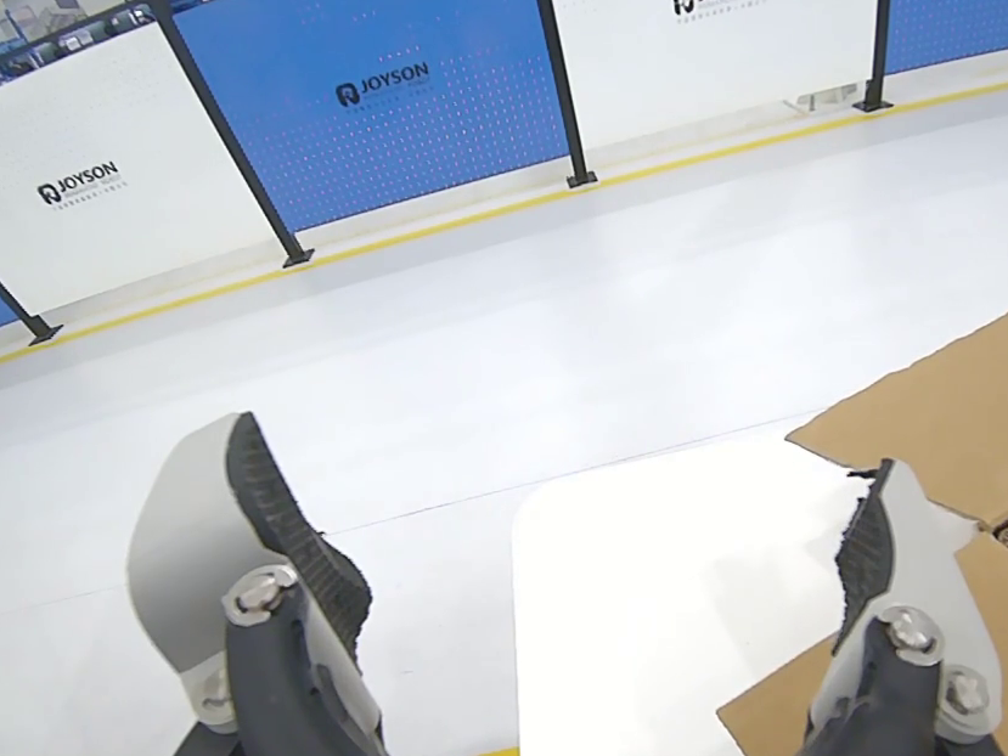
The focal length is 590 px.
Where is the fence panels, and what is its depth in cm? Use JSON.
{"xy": [370, 99], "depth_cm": 242.9}
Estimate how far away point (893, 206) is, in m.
2.025
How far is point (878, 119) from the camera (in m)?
2.635
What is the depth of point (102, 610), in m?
1.373
